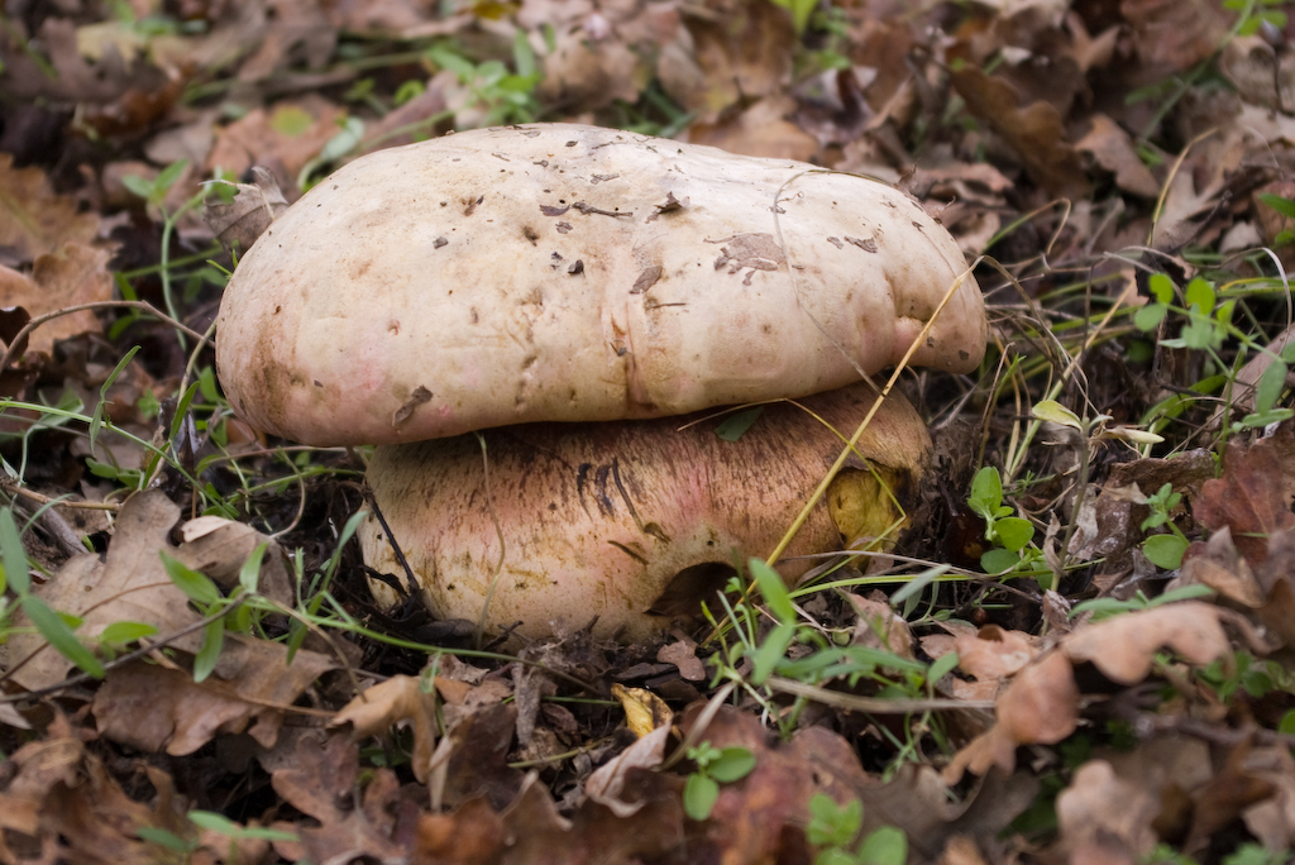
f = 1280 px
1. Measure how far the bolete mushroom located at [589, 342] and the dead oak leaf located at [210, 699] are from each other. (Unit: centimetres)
10.4 centimetres
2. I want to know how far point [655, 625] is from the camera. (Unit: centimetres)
29.0 centimetres
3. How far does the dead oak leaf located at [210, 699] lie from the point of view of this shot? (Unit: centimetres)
25.1 centimetres
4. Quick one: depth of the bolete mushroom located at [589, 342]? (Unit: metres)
0.263 metres
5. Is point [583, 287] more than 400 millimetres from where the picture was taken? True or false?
false
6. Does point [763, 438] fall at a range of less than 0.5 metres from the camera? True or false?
true
